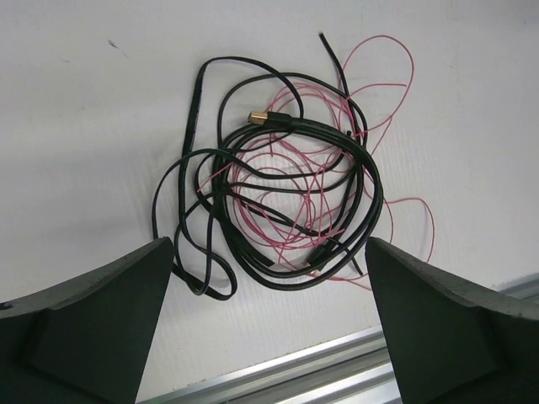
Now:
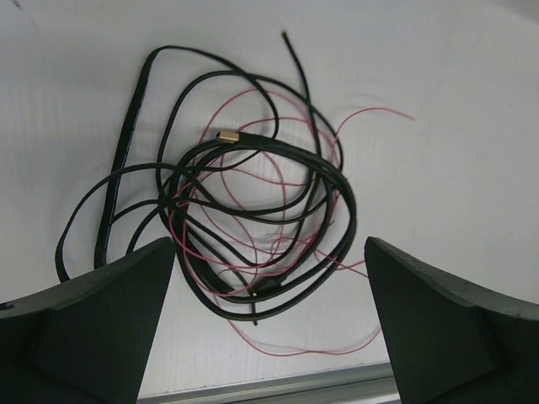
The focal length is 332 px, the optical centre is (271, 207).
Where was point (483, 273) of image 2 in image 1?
out of view
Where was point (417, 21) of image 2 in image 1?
out of view
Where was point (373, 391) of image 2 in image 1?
hidden
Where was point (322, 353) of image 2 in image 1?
hidden
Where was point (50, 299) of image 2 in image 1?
on the gripper
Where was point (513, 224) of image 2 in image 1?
out of view
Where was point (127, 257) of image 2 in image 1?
on the gripper
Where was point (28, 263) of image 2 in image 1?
hidden
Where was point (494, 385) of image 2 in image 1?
on the gripper
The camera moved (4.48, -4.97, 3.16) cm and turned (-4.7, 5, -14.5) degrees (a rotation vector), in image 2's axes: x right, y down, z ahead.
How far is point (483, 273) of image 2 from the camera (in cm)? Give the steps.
Same point in image 1: out of view, so can't triangulate
Estimated depth ≈ 34.2 cm
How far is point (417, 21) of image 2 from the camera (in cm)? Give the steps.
Same point in image 1: out of view, so can't triangulate
Estimated depth ≈ 25.7 cm
